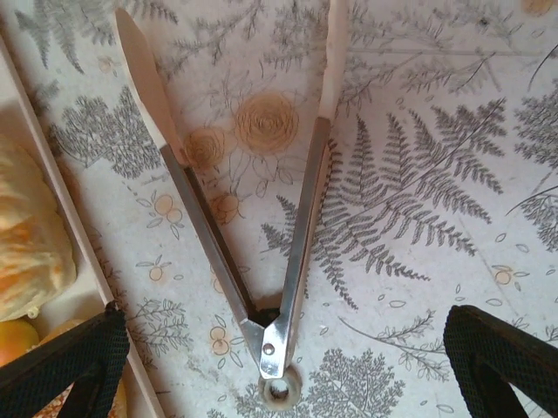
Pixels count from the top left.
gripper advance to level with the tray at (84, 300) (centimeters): 9
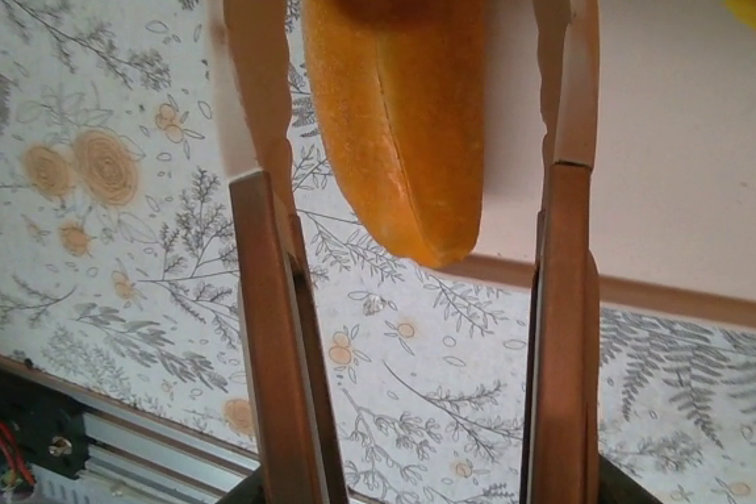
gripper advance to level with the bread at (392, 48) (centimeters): 8
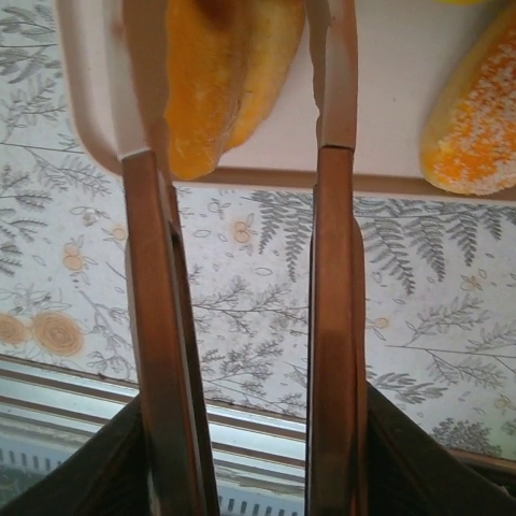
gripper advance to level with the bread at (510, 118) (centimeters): 10
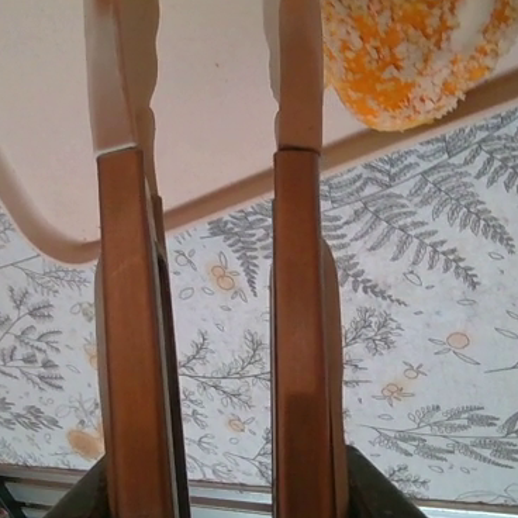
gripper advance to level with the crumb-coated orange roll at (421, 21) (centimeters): 7
